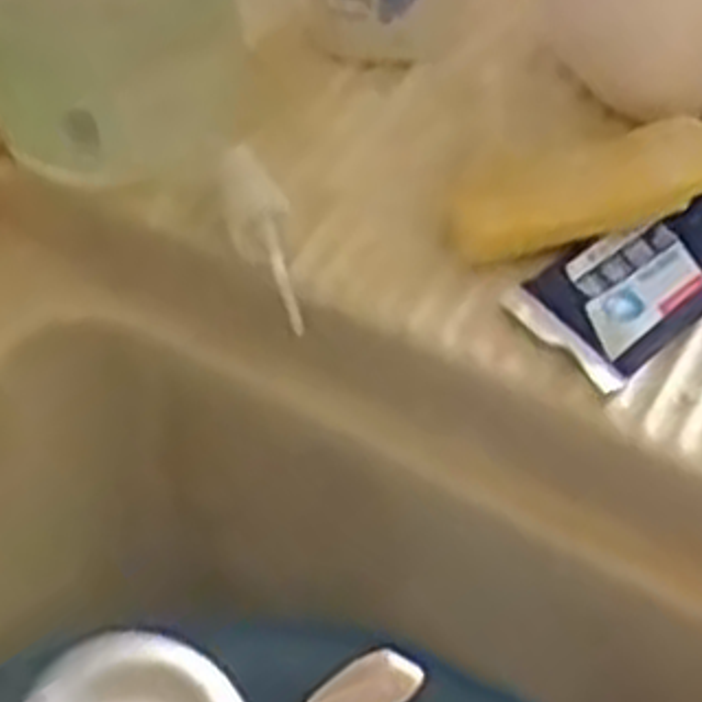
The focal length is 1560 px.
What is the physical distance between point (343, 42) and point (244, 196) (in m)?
0.087

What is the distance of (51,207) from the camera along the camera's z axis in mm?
529

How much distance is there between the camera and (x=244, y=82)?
511 millimetres

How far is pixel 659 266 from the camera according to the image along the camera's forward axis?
1.485ft

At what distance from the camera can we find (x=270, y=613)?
0.574m

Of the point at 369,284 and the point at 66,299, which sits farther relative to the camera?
the point at 66,299

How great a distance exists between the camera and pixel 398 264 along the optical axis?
0.465m

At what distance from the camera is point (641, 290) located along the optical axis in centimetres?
44.8

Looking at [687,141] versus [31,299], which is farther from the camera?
[31,299]

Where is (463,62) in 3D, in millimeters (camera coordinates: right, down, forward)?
(38, -96, 515)

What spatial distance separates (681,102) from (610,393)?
107 mm

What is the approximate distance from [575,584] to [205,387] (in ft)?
0.447

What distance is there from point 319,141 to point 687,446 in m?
0.156

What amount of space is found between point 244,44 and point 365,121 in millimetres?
48

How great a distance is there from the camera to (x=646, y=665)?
0.481 meters

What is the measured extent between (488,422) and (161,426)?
13.2 centimetres

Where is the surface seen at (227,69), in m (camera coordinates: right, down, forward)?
(-0.041, -0.093, 0.509)

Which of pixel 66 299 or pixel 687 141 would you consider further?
pixel 66 299

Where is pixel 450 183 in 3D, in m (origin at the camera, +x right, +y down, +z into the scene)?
(0.031, -0.052, 0.477)

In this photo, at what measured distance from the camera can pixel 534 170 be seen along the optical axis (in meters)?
0.472

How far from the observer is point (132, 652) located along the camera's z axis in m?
0.321
